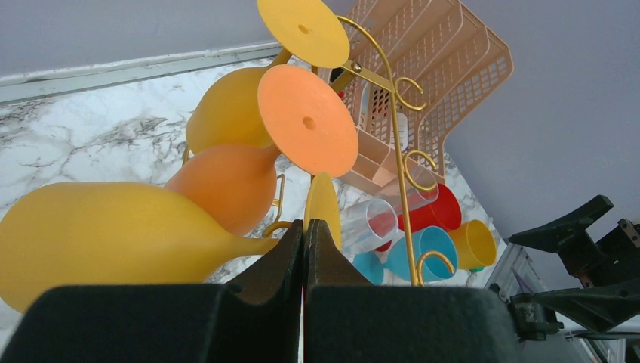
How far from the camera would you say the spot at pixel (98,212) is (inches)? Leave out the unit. 6.1
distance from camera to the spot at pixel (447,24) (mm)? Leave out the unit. 657
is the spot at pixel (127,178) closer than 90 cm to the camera yes
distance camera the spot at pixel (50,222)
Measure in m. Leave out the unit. 0.154
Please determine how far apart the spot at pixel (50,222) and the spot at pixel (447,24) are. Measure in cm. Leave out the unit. 71.9
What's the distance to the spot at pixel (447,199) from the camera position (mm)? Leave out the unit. 574
